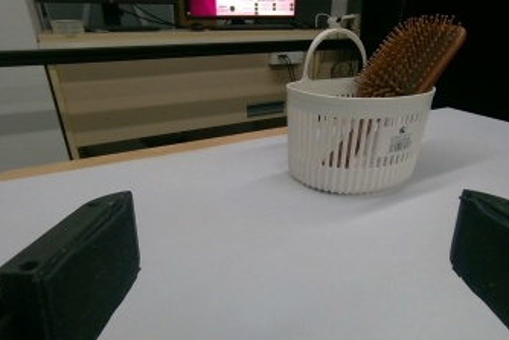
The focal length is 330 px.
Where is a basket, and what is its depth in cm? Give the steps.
Position in the image: (355, 134)
Endpoints: (287, 97), (421, 134)
Apparent span = √((421 − 287)² + (134 − 97)²) = 139 px
Actual span ≈ 14.0 cm
Depth = focal length × actual span ÷ apparent span = 330 × 14.0 ÷ 139 = 33.2 cm
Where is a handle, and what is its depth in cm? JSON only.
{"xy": [342, 31], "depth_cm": 37.4}
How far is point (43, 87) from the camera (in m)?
1.19
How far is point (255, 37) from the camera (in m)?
1.45
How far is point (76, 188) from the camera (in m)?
0.36
